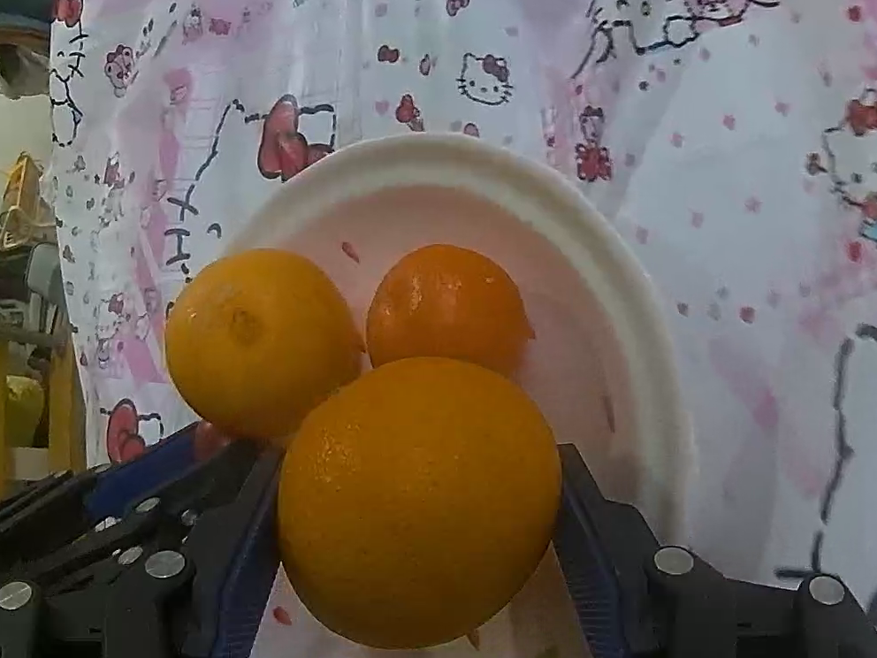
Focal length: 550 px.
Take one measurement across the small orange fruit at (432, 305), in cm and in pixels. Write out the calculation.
True span ≈ 4.1 cm
Opposite edges: (371, 302), (524, 312)
Apparent span = √((524 - 371)² + (312 - 302)²) = 153 px
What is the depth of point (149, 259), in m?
0.245
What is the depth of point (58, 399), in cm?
125.6
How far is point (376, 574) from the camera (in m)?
0.087
